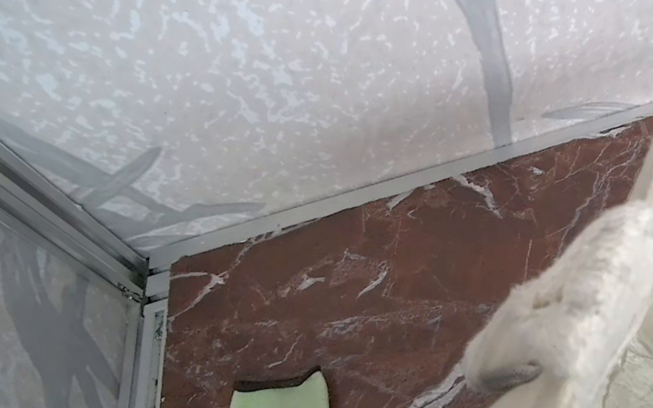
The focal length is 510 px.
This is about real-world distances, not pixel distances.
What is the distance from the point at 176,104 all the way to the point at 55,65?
7.4cm

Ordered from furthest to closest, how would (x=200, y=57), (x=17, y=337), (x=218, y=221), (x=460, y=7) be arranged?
(x=218, y=221) → (x=17, y=337) → (x=200, y=57) → (x=460, y=7)

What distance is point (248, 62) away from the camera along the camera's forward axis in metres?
0.433

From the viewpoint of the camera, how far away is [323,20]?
0.409 m

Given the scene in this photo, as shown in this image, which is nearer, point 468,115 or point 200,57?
point 200,57

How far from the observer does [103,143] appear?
0.483m

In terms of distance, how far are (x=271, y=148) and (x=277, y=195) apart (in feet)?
0.185

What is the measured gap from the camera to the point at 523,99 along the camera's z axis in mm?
460

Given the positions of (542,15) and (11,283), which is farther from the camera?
(11,283)

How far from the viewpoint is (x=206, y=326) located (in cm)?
47.9

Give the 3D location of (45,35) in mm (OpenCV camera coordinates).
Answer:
(-171, -99, 417)

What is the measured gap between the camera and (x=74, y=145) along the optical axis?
0.484 metres

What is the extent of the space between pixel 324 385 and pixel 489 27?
29.5 cm

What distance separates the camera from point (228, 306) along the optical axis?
484 millimetres

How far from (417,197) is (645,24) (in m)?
0.249

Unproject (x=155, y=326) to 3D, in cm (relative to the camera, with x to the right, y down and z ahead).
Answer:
(-14.3, 10.6, 51.6)

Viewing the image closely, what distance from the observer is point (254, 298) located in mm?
479

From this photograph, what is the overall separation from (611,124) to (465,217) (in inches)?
6.50

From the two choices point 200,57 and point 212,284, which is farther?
point 212,284

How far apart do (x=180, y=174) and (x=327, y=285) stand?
0.158m

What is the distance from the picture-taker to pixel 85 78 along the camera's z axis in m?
0.441

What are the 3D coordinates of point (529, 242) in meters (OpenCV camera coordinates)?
(0.170, 0.029, 0.404)

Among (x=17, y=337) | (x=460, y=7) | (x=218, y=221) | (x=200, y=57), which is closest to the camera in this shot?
(x=460, y=7)
